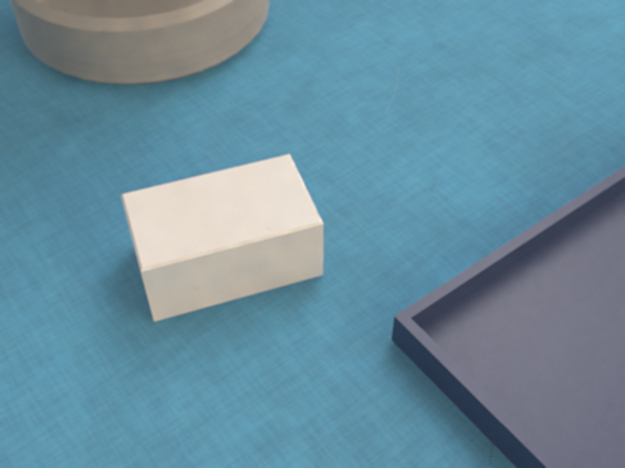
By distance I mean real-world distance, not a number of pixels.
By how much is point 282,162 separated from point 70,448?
11.8 centimetres

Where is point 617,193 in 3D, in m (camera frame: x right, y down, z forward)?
(0.117, -0.016, 0.303)

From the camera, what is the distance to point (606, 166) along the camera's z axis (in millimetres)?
320

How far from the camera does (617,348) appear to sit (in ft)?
0.85

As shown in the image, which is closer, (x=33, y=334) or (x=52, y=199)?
(x=33, y=334)

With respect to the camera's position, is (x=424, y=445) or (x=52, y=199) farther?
(x=52, y=199)

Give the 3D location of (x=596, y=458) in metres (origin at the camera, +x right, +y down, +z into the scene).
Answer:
(0.084, 0.067, 0.233)

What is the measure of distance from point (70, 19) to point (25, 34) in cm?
4.0

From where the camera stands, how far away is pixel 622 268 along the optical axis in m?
0.28

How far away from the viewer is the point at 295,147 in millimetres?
328

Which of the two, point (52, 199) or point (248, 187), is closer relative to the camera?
point (248, 187)

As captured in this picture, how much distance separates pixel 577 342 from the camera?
260mm

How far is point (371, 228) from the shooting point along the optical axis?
29.8 centimetres

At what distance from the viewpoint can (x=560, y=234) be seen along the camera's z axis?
29.2 centimetres

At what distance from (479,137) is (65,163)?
172 mm

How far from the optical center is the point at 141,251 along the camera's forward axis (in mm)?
253

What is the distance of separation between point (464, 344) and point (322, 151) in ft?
0.35
